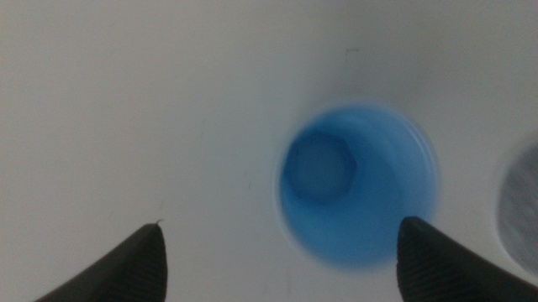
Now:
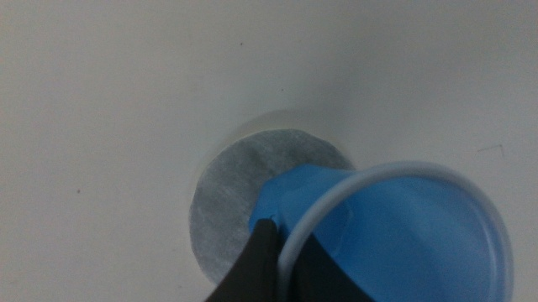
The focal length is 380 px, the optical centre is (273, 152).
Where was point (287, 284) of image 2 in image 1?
on the gripper
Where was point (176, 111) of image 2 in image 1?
[501, 103]
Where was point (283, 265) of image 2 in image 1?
on the gripper
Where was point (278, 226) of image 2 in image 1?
on the gripper
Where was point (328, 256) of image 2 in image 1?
on the gripper
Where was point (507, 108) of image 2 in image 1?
out of view
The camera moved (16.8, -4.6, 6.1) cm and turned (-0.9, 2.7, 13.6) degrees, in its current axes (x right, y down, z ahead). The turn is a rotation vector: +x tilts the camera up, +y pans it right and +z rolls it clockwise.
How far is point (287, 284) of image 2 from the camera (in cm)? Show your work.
Same point in image 1: it moves with the camera, so can't triangulate
Depth by eye ≈ 9.2 cm
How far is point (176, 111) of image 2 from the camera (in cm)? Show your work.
Same point in image 1: (501, 103)
Lens distortion: small
Corrected for the turn = (501, 103) rotated by (0.9, -2.7, -13.6) degrees = (460, 49)
Parallax in x = 460 − 176 = 284 px
Pixels from centre = 460 − 273 = 187 px
Depth = (focal length × move right − pixels from centre × move ahead) ÷ parallax = (380 × 16.8 − 187 × 6.1) ÷ 284 = (6384 − 1140.7) ÷ 284 = 5243.3 ÷ 284 = 18.5 cm
